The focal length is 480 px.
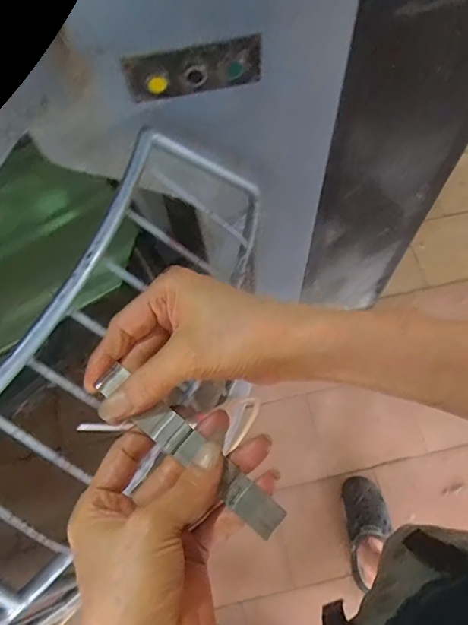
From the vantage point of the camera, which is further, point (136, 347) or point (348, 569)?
point (348, 569)

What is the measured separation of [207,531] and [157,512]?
0.056 m

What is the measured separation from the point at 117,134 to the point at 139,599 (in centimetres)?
58.2

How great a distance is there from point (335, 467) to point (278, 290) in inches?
22.39

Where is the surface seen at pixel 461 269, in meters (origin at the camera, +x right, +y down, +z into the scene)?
(0.769, -0.145, 1.618)

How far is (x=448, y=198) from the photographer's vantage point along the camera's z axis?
1.710 m

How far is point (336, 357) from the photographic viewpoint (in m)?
0.293

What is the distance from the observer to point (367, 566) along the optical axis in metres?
1.237

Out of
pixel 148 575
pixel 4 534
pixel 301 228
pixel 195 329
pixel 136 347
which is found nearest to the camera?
pixel 148 575

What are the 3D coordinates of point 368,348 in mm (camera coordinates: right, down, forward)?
(82, 22, 292)

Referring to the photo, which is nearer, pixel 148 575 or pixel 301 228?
pixel 148 575

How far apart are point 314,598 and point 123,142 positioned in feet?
4.122

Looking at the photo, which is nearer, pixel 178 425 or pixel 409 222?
pixel 178 425

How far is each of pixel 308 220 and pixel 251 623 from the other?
1055mm

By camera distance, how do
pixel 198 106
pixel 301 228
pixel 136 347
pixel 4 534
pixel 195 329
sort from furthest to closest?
pixel 4 534
pixel 301 228
pixel 198 106
pixel 136 347
pixel 195 329

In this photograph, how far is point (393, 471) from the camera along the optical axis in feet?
4.583

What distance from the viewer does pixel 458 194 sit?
1721mm

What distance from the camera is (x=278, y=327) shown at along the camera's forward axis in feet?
0.929

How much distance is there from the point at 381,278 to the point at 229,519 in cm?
117.8

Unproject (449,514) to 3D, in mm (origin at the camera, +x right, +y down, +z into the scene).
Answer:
(605, 566, 1345)

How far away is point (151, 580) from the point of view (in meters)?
0.228

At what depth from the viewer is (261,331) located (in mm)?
280

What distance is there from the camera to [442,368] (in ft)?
0.999
